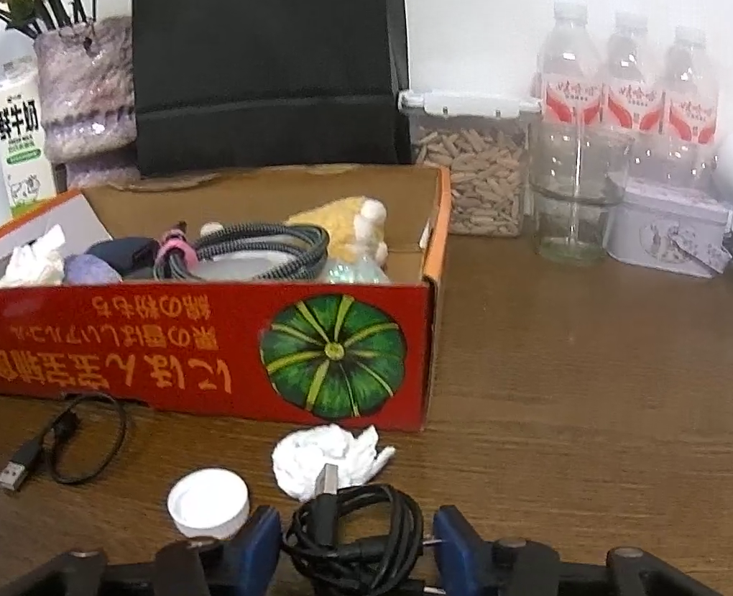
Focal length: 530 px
- camera-to-tin distance: 39.3 cm
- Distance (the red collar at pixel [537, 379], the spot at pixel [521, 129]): Not in the image
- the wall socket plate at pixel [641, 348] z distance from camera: Not in frame
- small white cap visible: Yes
